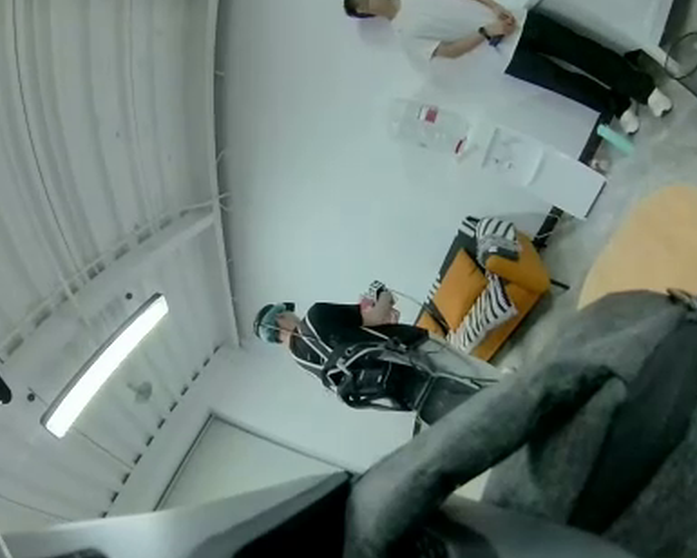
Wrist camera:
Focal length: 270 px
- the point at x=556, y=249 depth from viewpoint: 5 feet
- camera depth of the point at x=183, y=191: 7 feet
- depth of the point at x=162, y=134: 6 feet
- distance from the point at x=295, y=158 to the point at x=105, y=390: 8 feet
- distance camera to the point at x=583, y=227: 4 feet
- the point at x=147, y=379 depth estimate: 7 feet
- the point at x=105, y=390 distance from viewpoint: 5 feet
